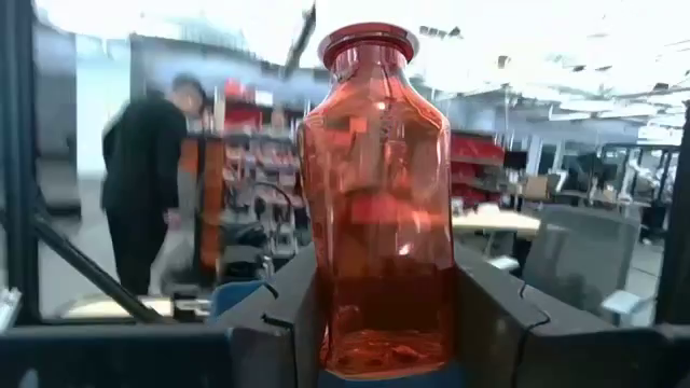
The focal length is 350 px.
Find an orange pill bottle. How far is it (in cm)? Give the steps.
Location: (375, 194)
Edges: (309, 209), (451, 203)
Size in the image = sqrt((451 - 309)**2 + (209 - 203)**2) = 142 px
Physical size ~ 3.6 cm
Depth = focal length * physical size / size in the image = 350 * 3.6 / 142 = 8.9 cm
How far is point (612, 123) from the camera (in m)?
4.01
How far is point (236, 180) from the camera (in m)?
2.43
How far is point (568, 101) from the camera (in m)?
4.10
